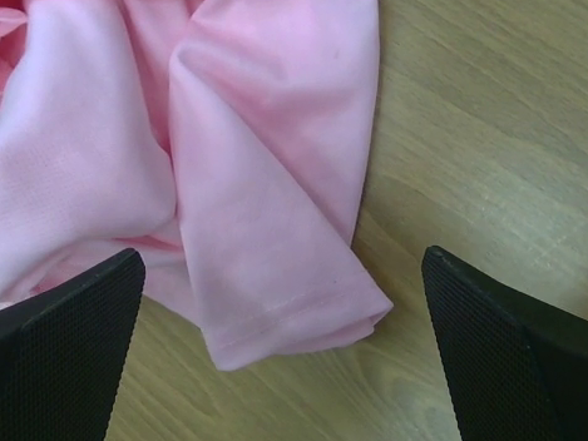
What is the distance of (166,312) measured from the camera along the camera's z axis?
0.269m

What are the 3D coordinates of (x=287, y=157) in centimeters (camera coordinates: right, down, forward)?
(-0.3, -3.0, 23.5)

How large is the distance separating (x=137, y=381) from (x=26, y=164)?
0.156m

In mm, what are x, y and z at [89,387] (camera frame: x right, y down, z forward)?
(-46, 38, 113)

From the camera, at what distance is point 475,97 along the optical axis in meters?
0.226

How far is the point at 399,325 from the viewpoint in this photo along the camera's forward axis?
23.8 centimetres

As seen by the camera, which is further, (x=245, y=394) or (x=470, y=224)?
(x=245, y=394)

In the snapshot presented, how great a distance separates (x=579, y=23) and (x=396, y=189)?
111 millimetres

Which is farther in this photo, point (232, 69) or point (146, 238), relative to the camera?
point (232, 69)

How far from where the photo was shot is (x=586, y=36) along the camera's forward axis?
0.214 meters

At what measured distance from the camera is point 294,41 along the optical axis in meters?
0.219

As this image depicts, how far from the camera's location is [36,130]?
6.41 inches

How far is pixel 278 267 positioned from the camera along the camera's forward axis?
197 mm

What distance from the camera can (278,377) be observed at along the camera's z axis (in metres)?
0.253

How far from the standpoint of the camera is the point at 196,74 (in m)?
0.209

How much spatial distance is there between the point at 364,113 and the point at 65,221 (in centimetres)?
13.7

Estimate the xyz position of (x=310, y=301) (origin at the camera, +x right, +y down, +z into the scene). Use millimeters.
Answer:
(7, 32, 198)

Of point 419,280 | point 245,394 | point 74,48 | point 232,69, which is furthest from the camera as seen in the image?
point 245,394

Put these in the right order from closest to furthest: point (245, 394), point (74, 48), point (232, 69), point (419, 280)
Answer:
point (74, 48) < point (232, 69) < point (419, 280) < point (245, 394)

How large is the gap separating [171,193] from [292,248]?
0.052 m

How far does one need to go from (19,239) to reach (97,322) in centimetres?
6.6

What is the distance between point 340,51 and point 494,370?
16.5 cm

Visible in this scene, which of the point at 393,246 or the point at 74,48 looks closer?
the point at 74,48
